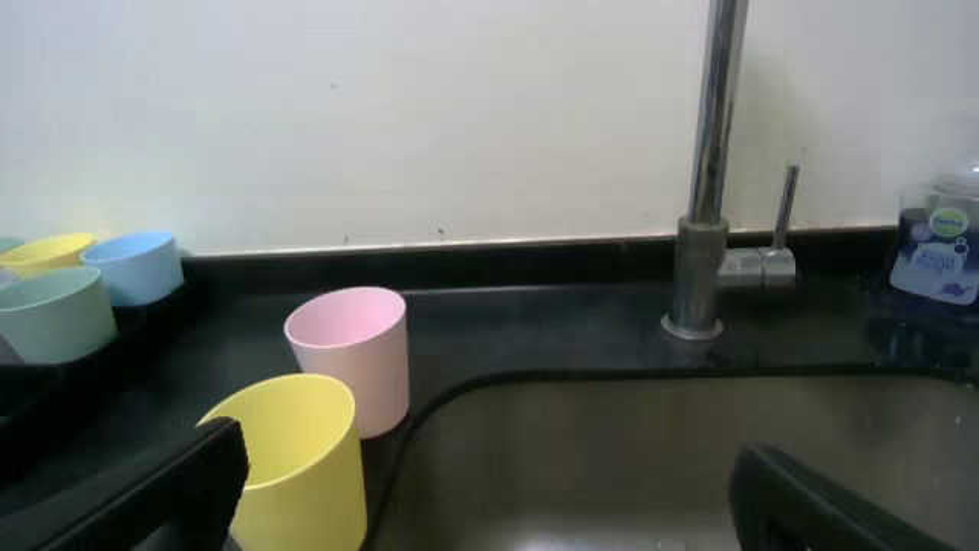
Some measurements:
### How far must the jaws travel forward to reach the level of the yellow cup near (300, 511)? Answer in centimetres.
Approximately 6.6 cm

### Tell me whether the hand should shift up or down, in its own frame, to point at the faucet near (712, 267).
Down

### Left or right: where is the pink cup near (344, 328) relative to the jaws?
Left

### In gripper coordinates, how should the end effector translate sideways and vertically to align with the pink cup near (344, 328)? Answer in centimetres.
10.3 cm left, 11.8 cm down

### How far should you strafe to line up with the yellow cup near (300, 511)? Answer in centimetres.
7.9 cm left

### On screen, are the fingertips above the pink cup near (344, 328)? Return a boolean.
False

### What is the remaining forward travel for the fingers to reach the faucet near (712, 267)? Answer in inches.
Approximately 11.3 in

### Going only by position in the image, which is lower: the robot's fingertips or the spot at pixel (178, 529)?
The spot at pixel (178, 529)

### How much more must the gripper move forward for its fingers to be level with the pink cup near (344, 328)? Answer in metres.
Approximately 0.220 m

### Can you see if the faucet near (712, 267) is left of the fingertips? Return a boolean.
False

